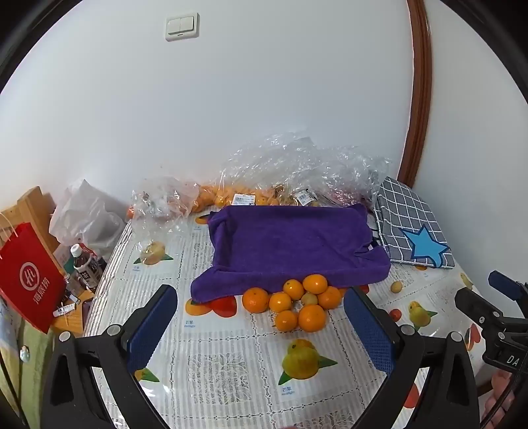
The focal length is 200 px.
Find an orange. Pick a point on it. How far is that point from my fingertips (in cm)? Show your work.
Where the fingertips would meet: at (260, 281), depth ≈ 13.1 cm
Orange: at (255, 298), depth ≈ 28.9 cm
Forward = object depth - fingertip depth = 28.9 - 13.1 = 15.8 cm
Right of the fingertips ≈ -0.7 cm
Down from the fingertips ≈ 6.9 cm
Straight-line distance = √(forward² + right² + down²) = √(15.8² + (-0.7)² + 6.9²) = 17.3 cm
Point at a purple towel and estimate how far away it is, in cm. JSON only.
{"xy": [264, 246], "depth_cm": 41.4}
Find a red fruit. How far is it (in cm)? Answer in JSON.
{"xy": [224, 307], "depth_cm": 30.1}
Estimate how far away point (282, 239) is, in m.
0.433
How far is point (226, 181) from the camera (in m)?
0.532
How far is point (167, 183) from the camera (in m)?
0.437
